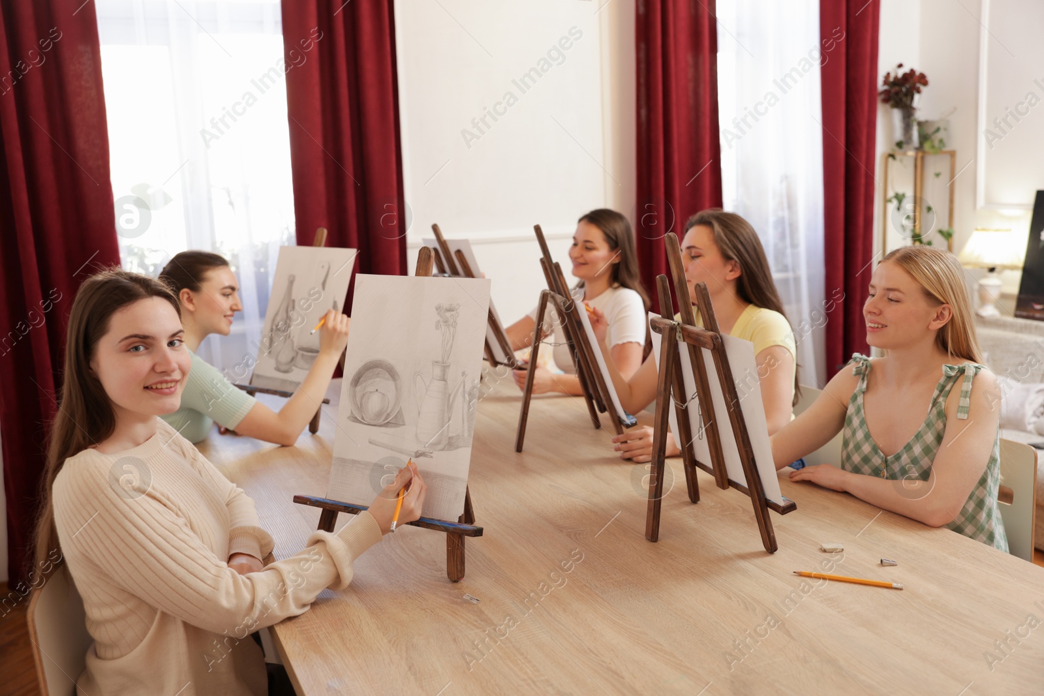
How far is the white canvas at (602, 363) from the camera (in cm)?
208.2
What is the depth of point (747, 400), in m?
1.456
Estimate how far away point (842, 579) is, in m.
1.344
